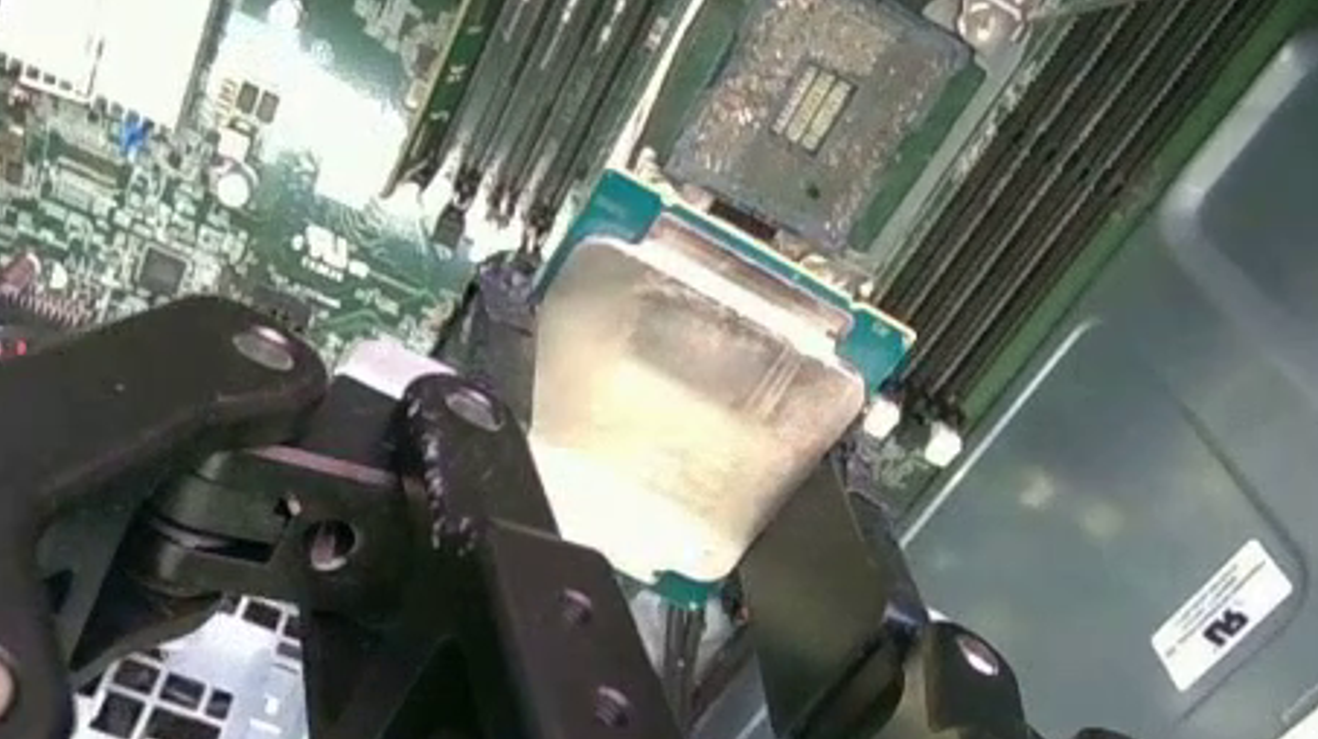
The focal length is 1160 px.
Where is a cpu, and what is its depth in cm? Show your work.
Pixel: (693, 379)
Edge pixels: (536, 306), (805, 475)
Apparent size = √((805 − 536)² + (475 − 306)²) = 318 px
True size ≈ 4.2 cm
Distance from the camera = focal length × true size / apparent size = 1160 × 4.2 / 318 = 15.3 cm
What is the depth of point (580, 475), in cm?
15.1
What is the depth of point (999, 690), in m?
0.12
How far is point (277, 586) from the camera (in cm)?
10.4
